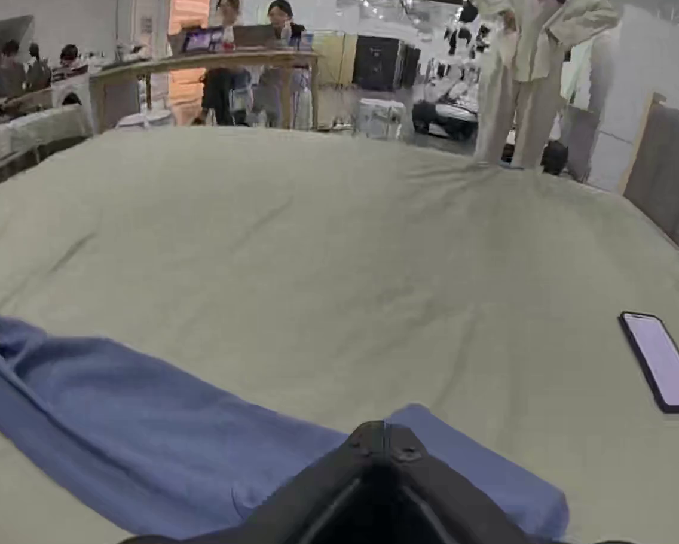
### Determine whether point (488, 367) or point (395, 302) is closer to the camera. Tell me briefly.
Between point (488, 367) and point (395, 302), the one closer to the camera is point (488, 367).

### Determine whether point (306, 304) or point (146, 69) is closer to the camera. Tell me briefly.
Between point (306, 304) and point (146, 69), the one closer to the camera is point (306, 304).

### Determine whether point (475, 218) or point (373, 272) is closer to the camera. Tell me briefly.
Between point (475, 218) and point (373, 272), the one closer to the camera is point (373, 272).

